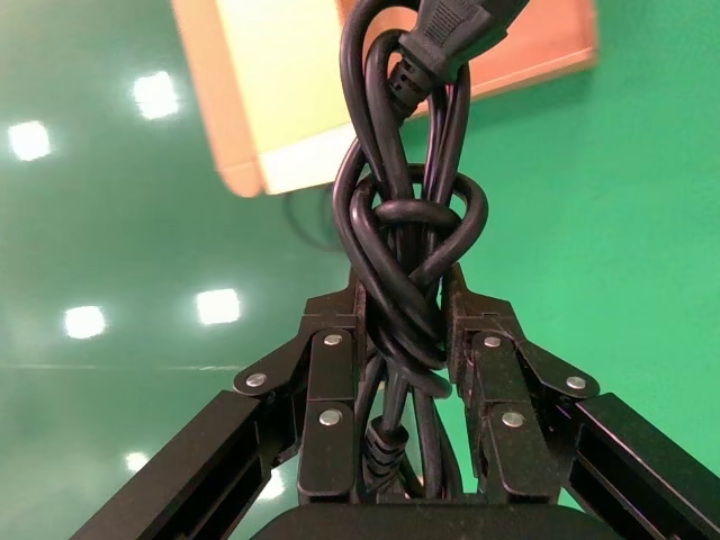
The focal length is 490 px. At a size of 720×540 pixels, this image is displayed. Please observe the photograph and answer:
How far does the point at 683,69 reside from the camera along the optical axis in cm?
33.7

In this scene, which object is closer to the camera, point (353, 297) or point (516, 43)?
point (353, 297)

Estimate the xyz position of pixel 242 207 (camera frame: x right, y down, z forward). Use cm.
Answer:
(-12.4, -6.6, 52.2)

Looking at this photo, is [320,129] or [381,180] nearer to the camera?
[381,180]

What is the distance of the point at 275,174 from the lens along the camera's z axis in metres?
0.418

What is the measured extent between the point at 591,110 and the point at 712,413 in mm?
270

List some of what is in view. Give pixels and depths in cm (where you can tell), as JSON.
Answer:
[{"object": "box", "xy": [282, 101], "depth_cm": 39.6}, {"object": "power cord", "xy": [406, 249]}]

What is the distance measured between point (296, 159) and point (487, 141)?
16.0cm

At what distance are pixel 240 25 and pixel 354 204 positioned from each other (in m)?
0.312

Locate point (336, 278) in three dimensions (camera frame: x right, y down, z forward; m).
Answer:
(-0.023, 0.009, 0.499)

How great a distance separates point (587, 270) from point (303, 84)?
0.276 meters

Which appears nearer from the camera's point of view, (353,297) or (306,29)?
(353,297)

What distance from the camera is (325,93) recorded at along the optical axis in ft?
1.244

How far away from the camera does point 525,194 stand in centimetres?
40.5

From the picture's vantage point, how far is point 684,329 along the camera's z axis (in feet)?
1.262

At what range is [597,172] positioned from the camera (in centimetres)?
37.8

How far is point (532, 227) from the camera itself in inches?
16.15

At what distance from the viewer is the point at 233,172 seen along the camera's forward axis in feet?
1.368
